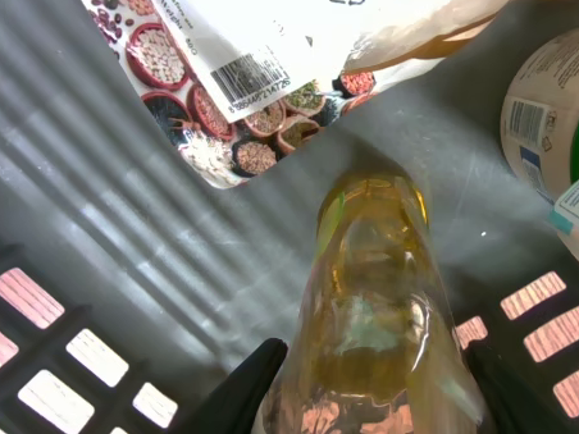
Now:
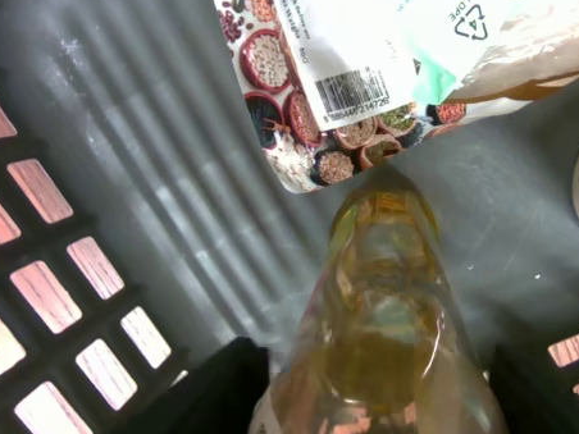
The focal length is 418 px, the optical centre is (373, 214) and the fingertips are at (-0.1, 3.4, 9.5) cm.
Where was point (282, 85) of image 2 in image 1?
[181, 80]
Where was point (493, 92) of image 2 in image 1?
[399, 55]
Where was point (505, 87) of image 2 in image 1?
[410, 48]
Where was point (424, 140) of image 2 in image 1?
[342, 114]
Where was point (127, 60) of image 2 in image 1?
[15, 77]
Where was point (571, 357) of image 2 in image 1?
[523, 308]
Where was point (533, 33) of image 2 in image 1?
out of view
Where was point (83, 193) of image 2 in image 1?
[0, 225]
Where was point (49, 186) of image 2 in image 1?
out of view
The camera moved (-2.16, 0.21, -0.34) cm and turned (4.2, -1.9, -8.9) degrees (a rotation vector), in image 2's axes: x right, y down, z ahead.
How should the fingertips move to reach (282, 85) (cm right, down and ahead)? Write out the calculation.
In image 1: (181, 80)
Lens distortion: small
Corrected for the turn = (181, 80) rotated by (-4.2, 1.9, 8.9) degrees = (221, 89)
Disparity in x = 221 - 282 = -61 px
Pixels from centre = 221 - 373 = -152 px
Depth = (focal length × move right - pixels from centre × move ahead) / disparity = (418 × (-2.16) - (-152) × (-0.34)) / (-61) = (-902.88 - 51.68) / (-61) = -954.56 / (-61) = 15.6 cm
Right of the camera = (x - centre x) × depth / focal length = (282 - 373) × 15.6 / 418 = -3.4 cm
Down from the camera = (y - centre y) × depth / focal length = (85 - 214) × 15.6 / 418 = -4.8 cm
From the fingertips = (right, down, depth) - fingertips = (-3.4, -4.8, 15.6) - (-0.1, 3.4, 9.5) = (-3.3, -8.2, 6.1) cm
Between the fingers? no
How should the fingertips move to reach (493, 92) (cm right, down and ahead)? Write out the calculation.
In image 1: (399, 55)
Lens distortion: small
Corrected for the turn = (399, 55) rotated by (-4.2, 1.9, 8.9) degrees = (434, 95)
Disparity in x = 434 - 493 = -59 px
Pixels from centre = 434 - 373 = 61 px
Depth = (focal length × move right - pixels from centre × move ahead) / disparity = (418 × (-2.16) - 61 × (-0.34)) / (-59) = (-902.88 - (-20.74)) / (-59) = -882.14 / (-59) = 15.0 cm
Right of the camera = (x - centre x) × depth / focal length = (493 - 373) × 15.0 / 418 = 4.3 cm
Down from the camera = (y - centre y) × depth / focal length = (92 - 214) × 15.0 / 418 = -4.4 cm
From the fingertips = (right, down, depth) - fingertips = (4.3, -4.4, 15.0) - (-0.1, 3.4, 9.5) = (4.4, -7.8, 5.5) cm
Between the fingers? no
